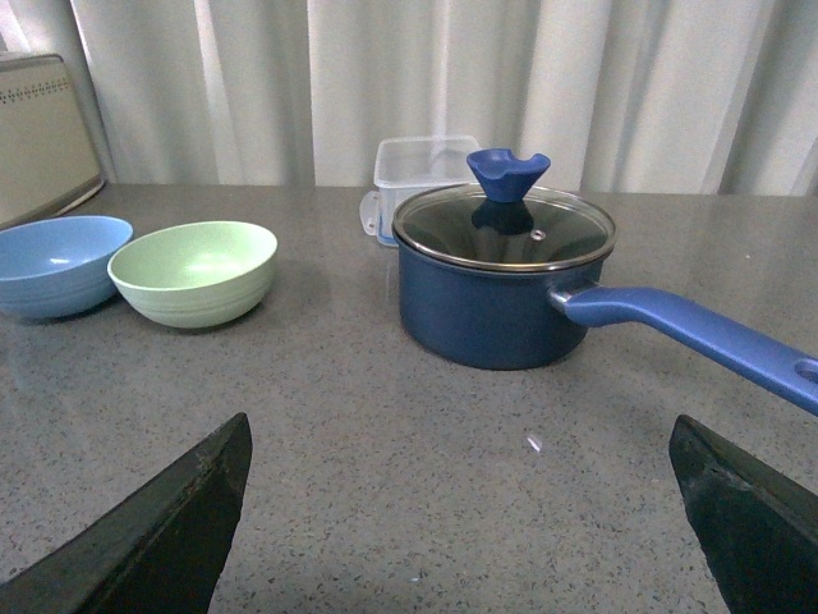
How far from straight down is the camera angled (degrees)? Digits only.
59
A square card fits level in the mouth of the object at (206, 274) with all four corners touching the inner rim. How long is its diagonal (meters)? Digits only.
0.13
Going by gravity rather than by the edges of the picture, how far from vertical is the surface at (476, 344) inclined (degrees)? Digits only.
2
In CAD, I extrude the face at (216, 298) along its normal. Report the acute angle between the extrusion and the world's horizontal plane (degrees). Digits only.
13
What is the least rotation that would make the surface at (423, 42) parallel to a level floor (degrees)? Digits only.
87
